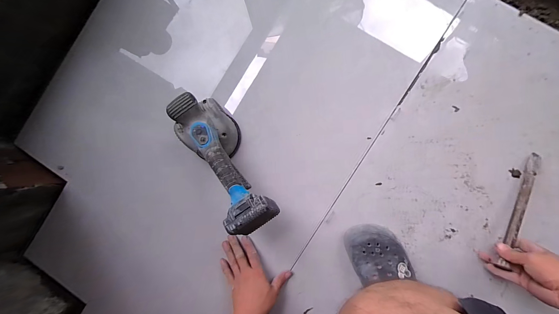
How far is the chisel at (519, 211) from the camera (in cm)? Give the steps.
Edge pixels: (531, 153), (498, 267)
Real size ≈ 23.7 cm
Size in pixels = √((531 - 498)² + (267 - 153)²) = 119 px
Focal length ≈ 240 px
Distance = focal length · real size / size in pixels = 240 · 23.7 / 119 = 47.8 cm
